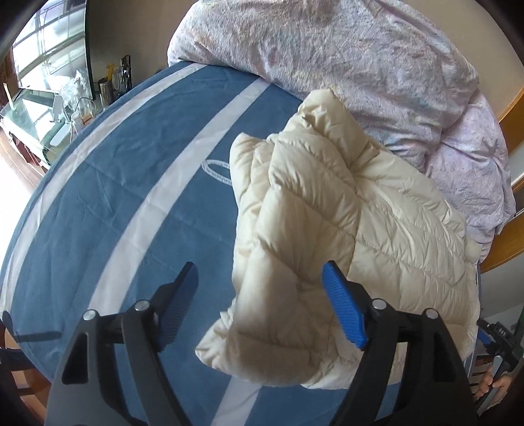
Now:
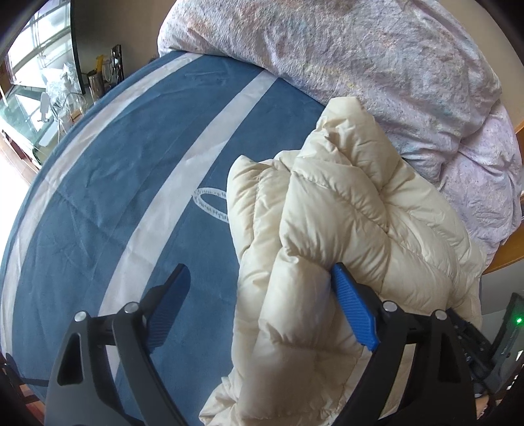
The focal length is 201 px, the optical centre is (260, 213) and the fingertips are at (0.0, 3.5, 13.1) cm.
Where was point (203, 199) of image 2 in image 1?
[210, 167]
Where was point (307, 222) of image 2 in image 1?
[287, 166]
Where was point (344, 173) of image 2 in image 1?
[316, 140]
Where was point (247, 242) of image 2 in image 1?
[245, 186]
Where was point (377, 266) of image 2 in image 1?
[349, 214]
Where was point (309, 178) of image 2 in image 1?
[289, 142]
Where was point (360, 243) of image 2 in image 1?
[333, 190]
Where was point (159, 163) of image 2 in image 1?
[174, 142]
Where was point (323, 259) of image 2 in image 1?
[304, 194]
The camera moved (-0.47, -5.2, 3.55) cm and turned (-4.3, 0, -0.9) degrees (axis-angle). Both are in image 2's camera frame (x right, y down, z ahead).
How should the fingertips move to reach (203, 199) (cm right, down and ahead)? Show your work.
Match in image 1: (210, 167)
Lens distortion: small
Without the rotation = (210, 167) rotated by (4.3, 0, 0.9) degrees = (210, 150)
Disparity in y = 150 - 199 = -49 px
Pixels from centre = 150 - 213 = -63 px
Depth = (focal length · move down - pixels from centre · move ahead) / disparity = (201 · (-5.2) - (-63) · 3.55) / (-49) = (-1045.2 - (-223.65)) / (-49) = -821.55 / (-49) = 16.8 cm
Right of the camera = (x - centre x) · depth / focal length = (203 - 260) · 16.8 / 201 = -4.8 cm
Down from the camera = (y - centre y) · depth / focal length = (199 - 213) · 16.8 / 201 = -1.2 cm
Offset = (right, down, depth) - fingertips = (-4.8, -1.2, 16.8) - (0.0, 3.5, 13.1) = (-4.8, -4.7, 3.7) cm
Would closing now pinch that exact spot? no
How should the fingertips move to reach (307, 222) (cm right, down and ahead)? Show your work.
Match in image 1: (287, 166)
Lens distortion: small
Without the rotation = (287, 166) rotated by (4.3, 0, 0.9) degrees = (288, 150)
Disparity in y = 150 - 222 = -72 px
Pixels from centre = 150 - 213 = -63 px
Depth = (focal length · move down - pixels from centre · move ahead) / disparity = (201 · (-5.2) - (-63) · 3.55) / (-72) = (-1045.2 - (-223.65)) / (-72) = -821.55 / (-72) = 11.4 cm
Right of the camera = (x - centre x) · depth / focal length = (307 - 260) · 11.4 / 201 = 2.7 cm
Down from the camera = (y - centre y) · depth / focal length = (222 - 213) · 11.4 / 201 = 0.5 cm
Offset = (right, down, depth) - fingertips = (2.7, 0.5, 11.4) - (0.0, 3.5, 13.1) = (2.7, -3.0, -1.7) cm
Would closing now pinch that exact spot? no
